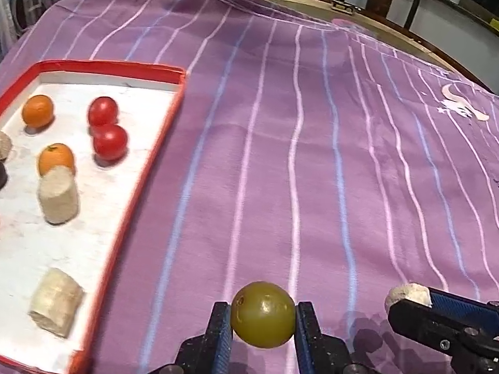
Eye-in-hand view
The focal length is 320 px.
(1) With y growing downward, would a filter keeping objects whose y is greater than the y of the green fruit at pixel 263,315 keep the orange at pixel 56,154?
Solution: no
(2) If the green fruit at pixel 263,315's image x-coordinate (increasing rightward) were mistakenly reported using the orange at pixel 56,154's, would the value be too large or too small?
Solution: too small
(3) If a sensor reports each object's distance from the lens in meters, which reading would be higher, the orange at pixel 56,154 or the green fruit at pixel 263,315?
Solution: the orange
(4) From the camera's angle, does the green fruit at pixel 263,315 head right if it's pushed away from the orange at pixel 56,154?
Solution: yes
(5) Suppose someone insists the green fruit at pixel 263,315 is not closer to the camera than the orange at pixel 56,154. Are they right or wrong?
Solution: wrong
